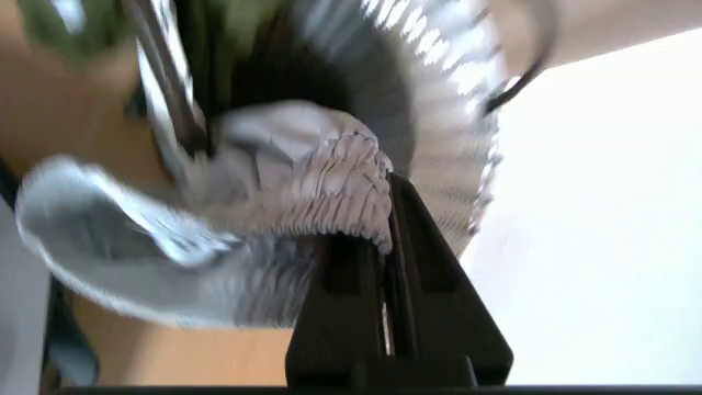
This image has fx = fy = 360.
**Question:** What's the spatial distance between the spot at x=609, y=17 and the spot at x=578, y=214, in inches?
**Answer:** Estimated: 14.4 in.

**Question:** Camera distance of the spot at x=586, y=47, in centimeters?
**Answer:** The depth is 71.2 cm.

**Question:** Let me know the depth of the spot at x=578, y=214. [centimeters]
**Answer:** That's 69.1 cm.

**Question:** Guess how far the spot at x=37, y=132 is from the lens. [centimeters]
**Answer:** Looks like 53.2 cm.

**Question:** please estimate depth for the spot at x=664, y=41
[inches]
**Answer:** Roughly 24.8 in.

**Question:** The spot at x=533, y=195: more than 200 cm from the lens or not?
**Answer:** no

